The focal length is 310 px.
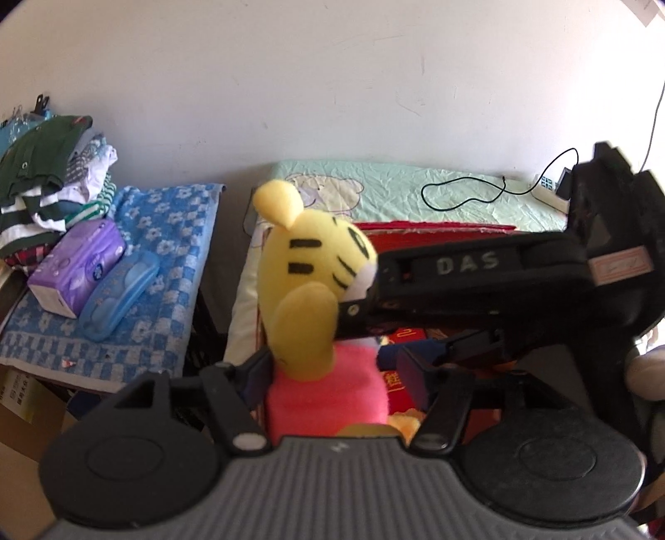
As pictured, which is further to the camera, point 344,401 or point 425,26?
point 425,26

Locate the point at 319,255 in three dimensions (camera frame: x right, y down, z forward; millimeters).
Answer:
(-11, -10, 154)

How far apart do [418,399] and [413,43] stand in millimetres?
589

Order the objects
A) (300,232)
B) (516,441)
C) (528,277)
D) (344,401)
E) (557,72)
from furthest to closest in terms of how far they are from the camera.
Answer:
1. (557,72)
2. (300,232)
3. (344,401)
4. (528,277)
5. (516,441)

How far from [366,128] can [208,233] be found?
36.5 cm

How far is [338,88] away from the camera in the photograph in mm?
504

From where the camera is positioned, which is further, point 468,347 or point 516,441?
point 468,347

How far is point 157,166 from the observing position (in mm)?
566

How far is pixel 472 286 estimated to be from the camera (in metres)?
0.092

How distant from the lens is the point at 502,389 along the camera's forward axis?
8.4 cm

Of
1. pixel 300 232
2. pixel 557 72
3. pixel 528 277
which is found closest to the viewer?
pixel 528 277

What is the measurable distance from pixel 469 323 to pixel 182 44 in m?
0.629

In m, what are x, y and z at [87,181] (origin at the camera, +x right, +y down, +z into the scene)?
(-0.419, -0.156, 0.360)

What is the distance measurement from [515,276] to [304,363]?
0.090 m

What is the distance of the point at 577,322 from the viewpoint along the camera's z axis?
0.103 metres

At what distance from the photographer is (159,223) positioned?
0.450 m

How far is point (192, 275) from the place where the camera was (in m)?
0.380

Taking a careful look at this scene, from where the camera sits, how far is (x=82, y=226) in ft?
1.144

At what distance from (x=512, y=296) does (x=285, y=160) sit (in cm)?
58.5

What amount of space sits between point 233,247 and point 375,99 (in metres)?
0.484

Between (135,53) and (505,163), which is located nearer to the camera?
(135,53)

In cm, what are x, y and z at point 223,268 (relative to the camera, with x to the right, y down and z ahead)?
(-31.6, -2.0, 78.3)

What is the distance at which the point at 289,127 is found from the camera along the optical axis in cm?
55.3
